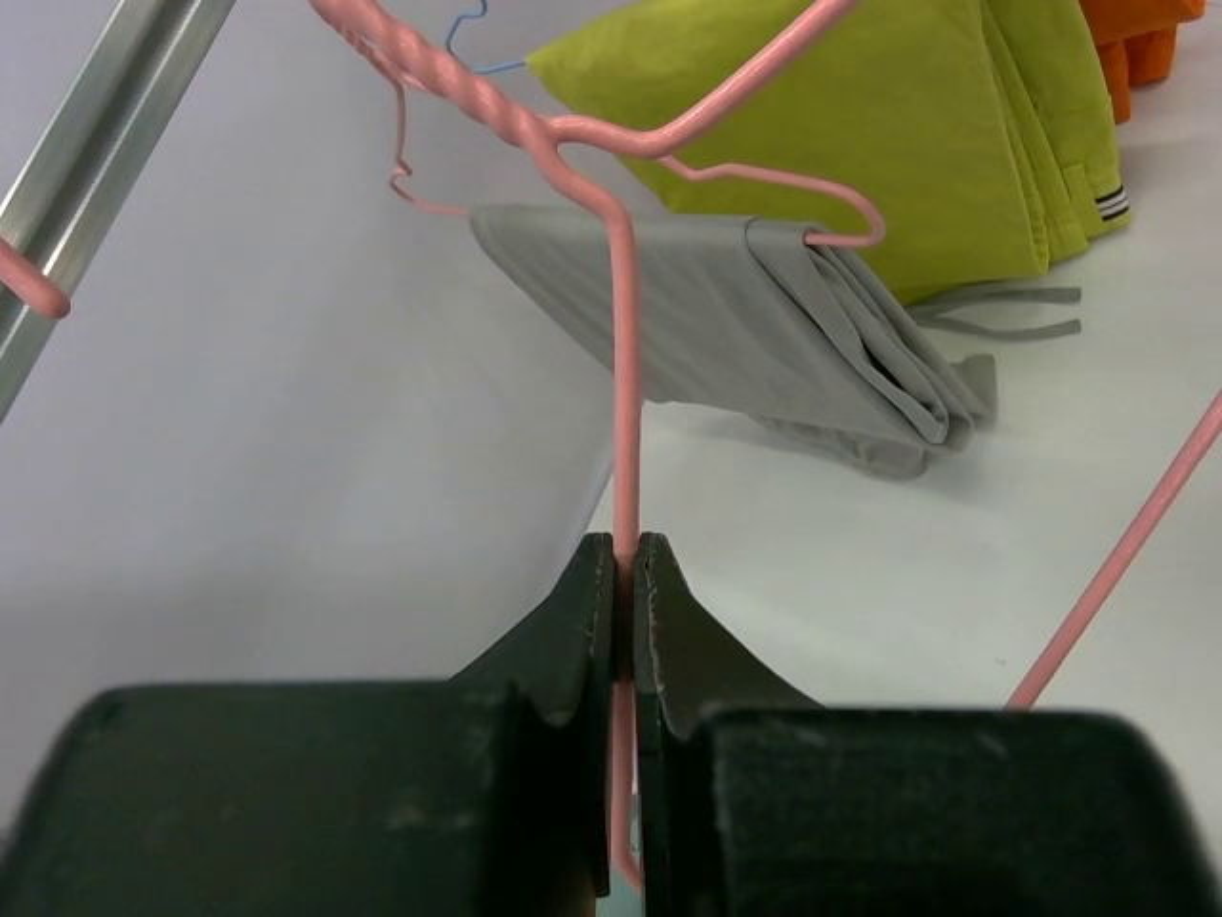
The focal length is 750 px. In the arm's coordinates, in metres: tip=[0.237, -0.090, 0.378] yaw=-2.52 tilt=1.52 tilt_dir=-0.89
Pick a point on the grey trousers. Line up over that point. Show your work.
Grey trousers: pixel (764, 335)
Going straight down, the gripper lands at: (1189, 811)
Offset right in the image: about -0.049 m
Offset up in the image: about 0.193 m
Image right, in the arm's axes = (cos(yaw), sin(yaw)) = (cos(-2.52), sin(-2.52)) = (-0.813, -0.582)
Image up, in the arm's axes = (-sin(yaw), cos(yaw)) = (0.582, -0.813)
Move = offset right * image right + offset up * image up = -0.049 * (-0.813, -0.582) + 0.193 * (0.582, -0.813) = (0.152, -0.128) m
Target = tip + move = (0.237, -0.090) + (0.152, -0.128) = (0.389, -0.218) m
Distance to move = sqrt(0.152^2 + (-0.128)^2) = 0.199 m
Lined up already (within 0.02 m)? 0.199 >= 0.02, so no
